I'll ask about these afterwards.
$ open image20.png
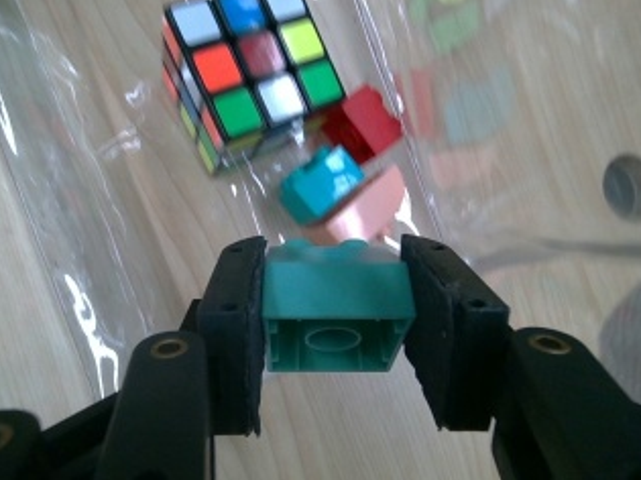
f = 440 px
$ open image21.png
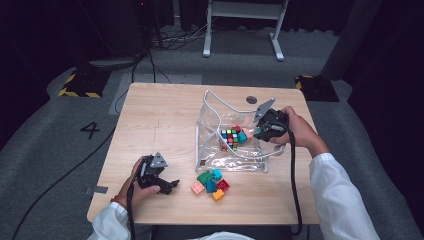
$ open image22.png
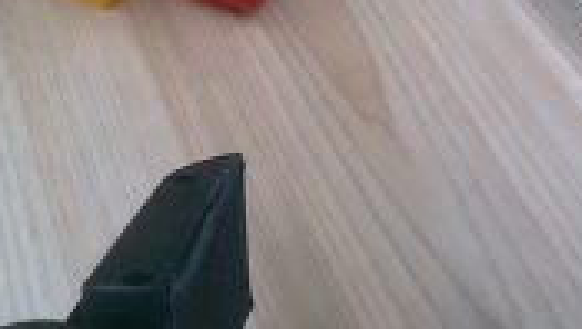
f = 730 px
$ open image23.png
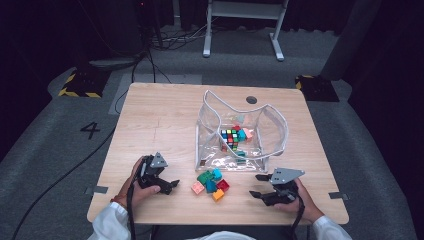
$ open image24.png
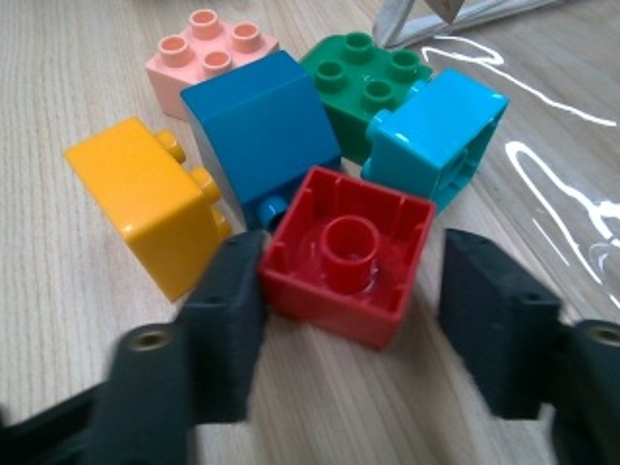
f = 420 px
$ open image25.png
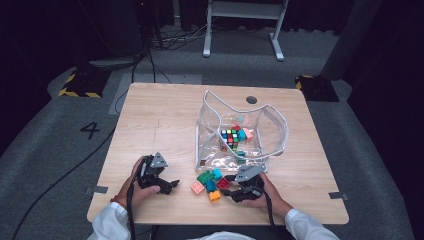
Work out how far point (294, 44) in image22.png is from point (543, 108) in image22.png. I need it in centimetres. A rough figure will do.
That's roughly 6 cm.
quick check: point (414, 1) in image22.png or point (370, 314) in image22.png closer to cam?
Point (370, 314) in image22.png is closer.
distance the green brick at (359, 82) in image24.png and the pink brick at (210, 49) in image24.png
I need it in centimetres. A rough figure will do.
Around 5 cm.
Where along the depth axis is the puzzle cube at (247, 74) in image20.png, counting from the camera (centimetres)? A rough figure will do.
Close to 17 cm.
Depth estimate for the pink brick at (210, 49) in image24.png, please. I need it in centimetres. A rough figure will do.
The camera is 13 cm from the pink brick at (210, 49) in image24.png.
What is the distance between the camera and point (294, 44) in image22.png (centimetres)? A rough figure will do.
Close to 16 cm.
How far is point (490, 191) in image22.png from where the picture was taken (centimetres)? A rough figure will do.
Looks like 14 cm.
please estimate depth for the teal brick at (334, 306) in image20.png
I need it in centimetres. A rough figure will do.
The camera is 9 cm from the teal brick at (334, 306) in image20.png.
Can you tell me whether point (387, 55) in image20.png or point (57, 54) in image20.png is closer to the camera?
Point (57, 54) in image20.png is nearer.
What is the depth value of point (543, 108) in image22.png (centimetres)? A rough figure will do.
15 cm.
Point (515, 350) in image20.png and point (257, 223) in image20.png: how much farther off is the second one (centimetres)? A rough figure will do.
Just about 15 cm.
